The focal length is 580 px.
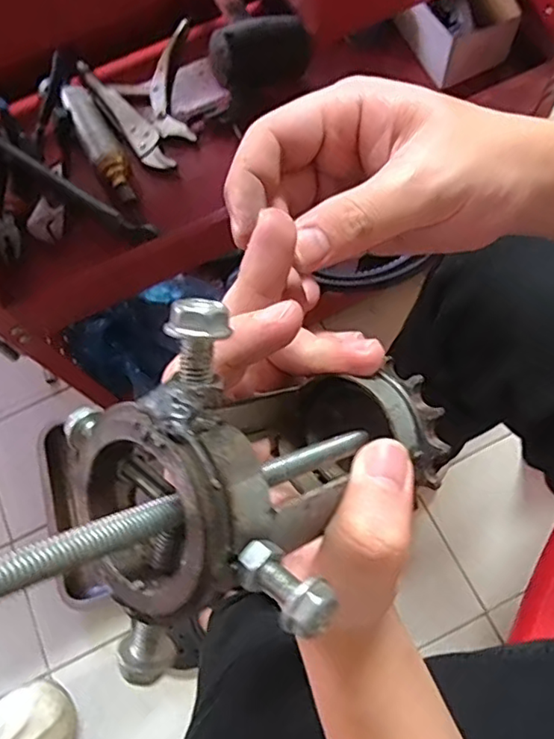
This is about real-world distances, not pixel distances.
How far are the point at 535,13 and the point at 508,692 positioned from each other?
2.130ft

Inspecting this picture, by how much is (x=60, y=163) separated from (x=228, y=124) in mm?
198

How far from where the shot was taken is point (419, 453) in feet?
0.621

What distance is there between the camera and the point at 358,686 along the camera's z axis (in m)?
0.210

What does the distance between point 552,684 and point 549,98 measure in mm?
597

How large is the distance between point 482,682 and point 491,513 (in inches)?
19.95

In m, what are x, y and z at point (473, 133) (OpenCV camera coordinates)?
(0.069, -0.083, 0.205)

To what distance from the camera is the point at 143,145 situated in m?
0.665

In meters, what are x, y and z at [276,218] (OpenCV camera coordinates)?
(0.000, -0.045, 0.173)

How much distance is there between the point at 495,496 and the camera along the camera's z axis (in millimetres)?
858

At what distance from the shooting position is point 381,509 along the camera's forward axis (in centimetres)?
14.7

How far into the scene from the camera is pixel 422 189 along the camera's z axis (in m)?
0.198

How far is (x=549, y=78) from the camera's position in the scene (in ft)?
2.055

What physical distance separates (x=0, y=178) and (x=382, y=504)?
0.651m

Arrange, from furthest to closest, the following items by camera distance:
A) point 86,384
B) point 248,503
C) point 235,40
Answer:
point 86,384 → point 235,40 → point 248,503

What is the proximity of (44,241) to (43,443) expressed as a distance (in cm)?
36.7

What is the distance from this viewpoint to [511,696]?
36.9cm

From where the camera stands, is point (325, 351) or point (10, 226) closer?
point (325, 351)

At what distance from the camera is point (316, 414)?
0.719ft

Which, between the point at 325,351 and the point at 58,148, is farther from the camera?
the point at 58,148

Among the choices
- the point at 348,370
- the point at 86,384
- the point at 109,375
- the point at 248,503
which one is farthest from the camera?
the point at 109,375

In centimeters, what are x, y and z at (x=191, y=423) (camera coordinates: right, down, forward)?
(-1.8, 1.1, 12.3)

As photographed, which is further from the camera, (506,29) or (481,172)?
(506,29)
